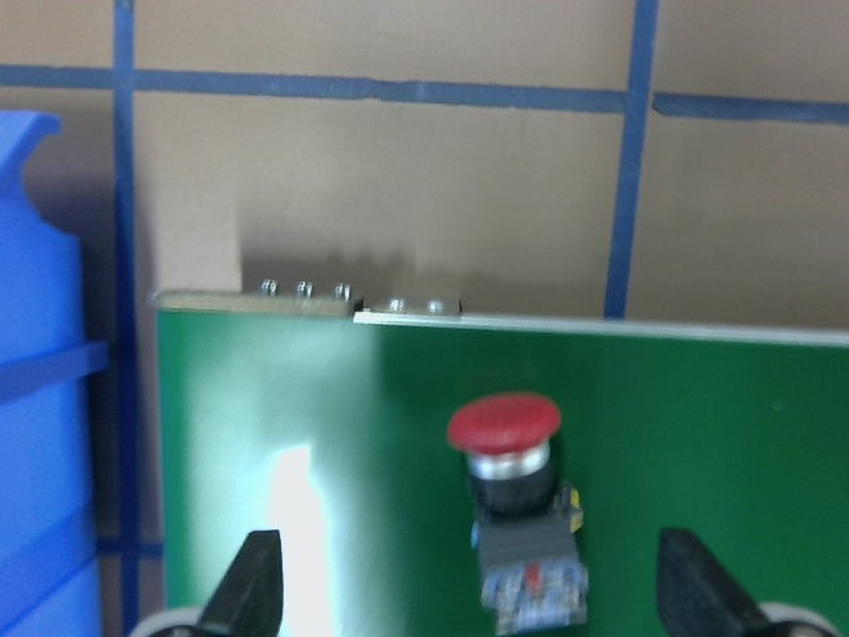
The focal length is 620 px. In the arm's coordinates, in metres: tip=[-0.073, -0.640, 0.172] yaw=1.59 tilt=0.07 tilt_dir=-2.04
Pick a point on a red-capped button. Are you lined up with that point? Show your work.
Red-capped button: pixel (502, 424)
Going straight down, the gripper lands at: (473, 455)
Offset right in the picture ≈ 0.011 m
Offset up in the picture ≈ 0.013 m
Picture right, in the arm's axes = (cos(yaw), sin(yaw)) = (cos(1.59), sin(1.59)) = (-0.019, 1.000)
Picture up, in the arm's axes = (-sin(yaw), cos(yaw)) = (-1.000, -0.019)
Move = offset right · picture right + offset up · picture up = 0.011 · (-0.019, 1.000) + 0.013 · (-1.000, -0.019) = (-0.013, 0.011) m
Target = tip + move = (-0.073, -0.640) + (-0.013, 0.011) = (-0.086, -0.629) m
Distance to move = √((-0.013)² + 0.011²) = 0.017 m
Lined up (within 0.02 m)? 0.017 < 0.02, so yes
